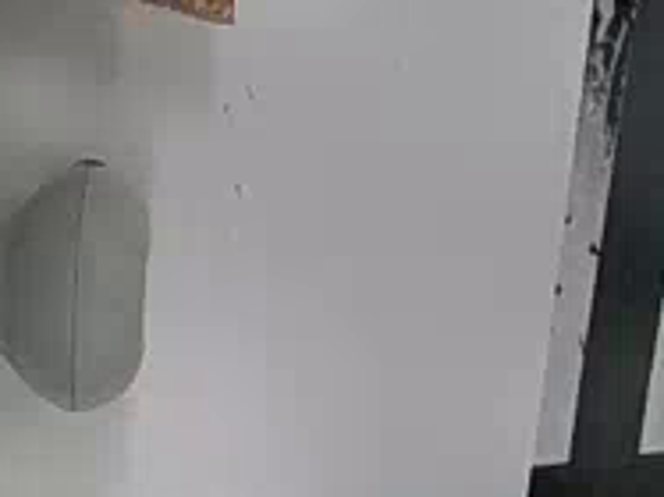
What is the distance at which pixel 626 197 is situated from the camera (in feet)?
6.532

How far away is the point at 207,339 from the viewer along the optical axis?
0.946 ft

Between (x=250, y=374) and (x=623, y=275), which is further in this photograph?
(x=623, y=275)

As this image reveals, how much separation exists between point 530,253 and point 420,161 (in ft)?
0.315

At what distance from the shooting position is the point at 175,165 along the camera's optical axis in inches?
10.73

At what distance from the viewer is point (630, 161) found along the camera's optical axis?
1984mm

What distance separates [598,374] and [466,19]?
1753 millimetres

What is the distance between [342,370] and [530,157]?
0.154 metres

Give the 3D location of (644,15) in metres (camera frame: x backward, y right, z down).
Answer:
(-1.966, 0.700, -0.533)

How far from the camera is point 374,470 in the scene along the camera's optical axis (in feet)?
1.170

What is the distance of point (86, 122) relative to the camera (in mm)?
248

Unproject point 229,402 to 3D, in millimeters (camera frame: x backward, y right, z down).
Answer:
(-298, -40, 60)

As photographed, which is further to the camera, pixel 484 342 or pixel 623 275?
pixel 623 275

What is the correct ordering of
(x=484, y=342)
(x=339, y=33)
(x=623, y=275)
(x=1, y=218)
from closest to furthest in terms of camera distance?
(x=1, y=218) < (x=339, y=33) < (x=484, y=342) < (x=623, y=275)

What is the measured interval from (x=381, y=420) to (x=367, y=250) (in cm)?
7.9

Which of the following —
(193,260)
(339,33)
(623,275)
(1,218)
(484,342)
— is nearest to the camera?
(1,218)

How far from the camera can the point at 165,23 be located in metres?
0.265

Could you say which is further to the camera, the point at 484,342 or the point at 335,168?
the point at 484,342

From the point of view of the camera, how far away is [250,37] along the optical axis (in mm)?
291

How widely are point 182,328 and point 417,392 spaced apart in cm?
13.5

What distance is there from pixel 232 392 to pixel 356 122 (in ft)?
0.403

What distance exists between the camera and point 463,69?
0.373m

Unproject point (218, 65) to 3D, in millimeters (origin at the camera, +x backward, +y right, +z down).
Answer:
(-282, -42, -67)
